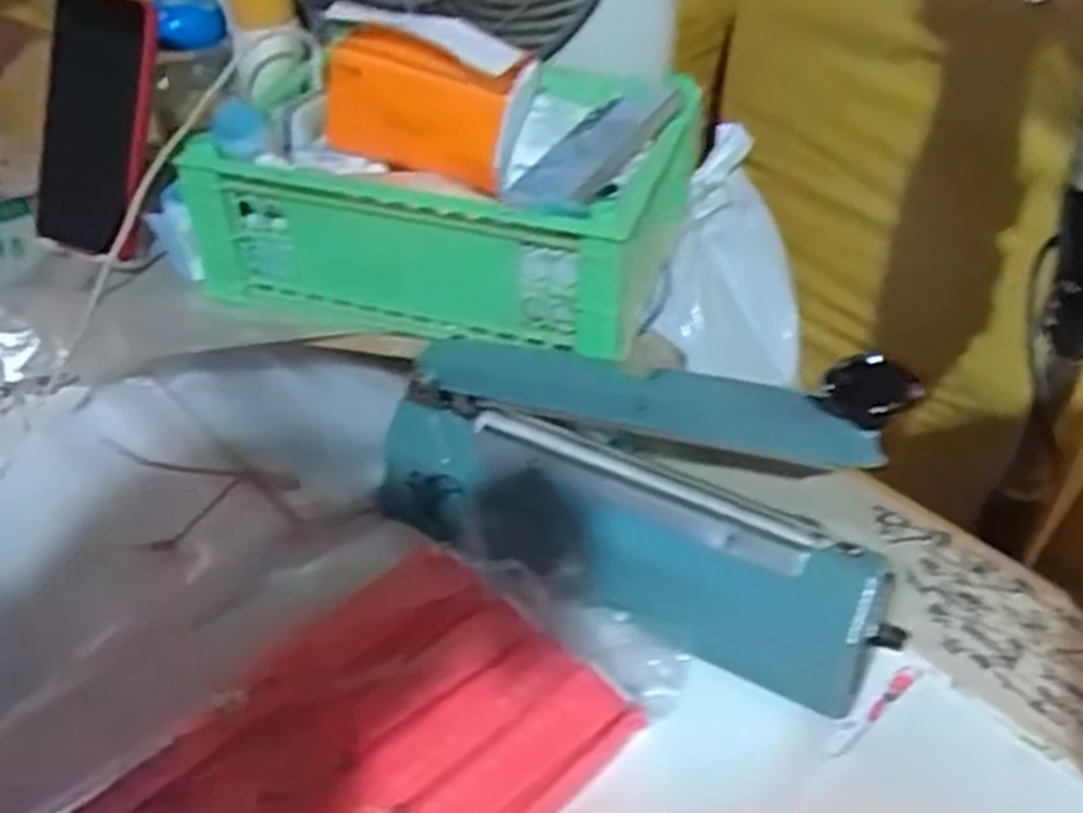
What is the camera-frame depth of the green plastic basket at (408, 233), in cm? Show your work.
Opposite edges: (181, 202), (700, 143)
Real size across the line of sight ≈ 35.5 cm
Size in the image = sqrt((700 - 181)^2 + (202 - 143)^2) = 522 px
Focal length ≈ 1010 px
Depth = focal length * real size / size in the image = 1010 * 35.5 / 522 = 68.7 cm
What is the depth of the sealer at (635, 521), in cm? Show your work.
Opposite edges: (384, 463), (881, 463)
Real size across the line of sight ≈ 27.0 cm
Size in the image = 881 - 384 = 497 px
Depth = focal length * real size / size in the image = 1010 * 27.0 / 497 = 54.9 cm
